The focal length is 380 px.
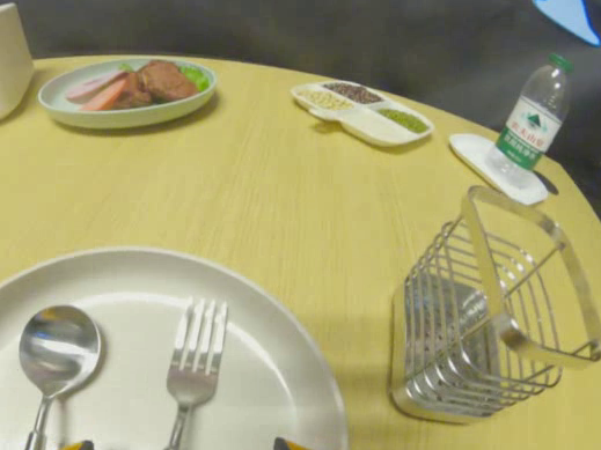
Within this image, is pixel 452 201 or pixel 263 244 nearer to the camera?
pixel 263 244

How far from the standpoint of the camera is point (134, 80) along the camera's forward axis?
39.0 cm

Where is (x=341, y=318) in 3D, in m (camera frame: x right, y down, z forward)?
(0.027, 0.066, 0.235)

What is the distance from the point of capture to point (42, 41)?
54.9 cm

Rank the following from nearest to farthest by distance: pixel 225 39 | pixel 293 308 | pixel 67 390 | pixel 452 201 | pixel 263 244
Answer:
pixel 67 390 < pixel 293 308 < pixel 263 244 < pixel 452 201 < pixel 225 39

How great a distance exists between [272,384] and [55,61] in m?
0.69

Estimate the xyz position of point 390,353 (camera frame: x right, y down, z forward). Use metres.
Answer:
(0.061, 0.088, 0.223)

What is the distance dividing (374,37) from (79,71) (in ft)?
1.48

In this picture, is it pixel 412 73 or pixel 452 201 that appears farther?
pixel 412 73

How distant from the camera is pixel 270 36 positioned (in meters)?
0.57

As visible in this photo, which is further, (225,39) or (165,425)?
(225,39)

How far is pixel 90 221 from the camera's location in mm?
248

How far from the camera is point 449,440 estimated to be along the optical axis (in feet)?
0.62

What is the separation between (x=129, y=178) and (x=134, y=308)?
147 millimetres

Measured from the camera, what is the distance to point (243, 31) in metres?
0.57

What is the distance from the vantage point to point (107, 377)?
0.529ft

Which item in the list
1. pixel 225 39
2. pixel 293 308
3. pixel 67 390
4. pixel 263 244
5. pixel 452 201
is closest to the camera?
pixel 67 390

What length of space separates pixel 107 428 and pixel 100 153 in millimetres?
275

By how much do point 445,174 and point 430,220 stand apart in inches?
4.26

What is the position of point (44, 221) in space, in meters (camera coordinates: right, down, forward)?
(-0.188, -0.011, 0.239)

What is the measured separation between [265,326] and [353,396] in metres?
0.07

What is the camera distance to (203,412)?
0.16 m

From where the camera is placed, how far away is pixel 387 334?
0.23 meters
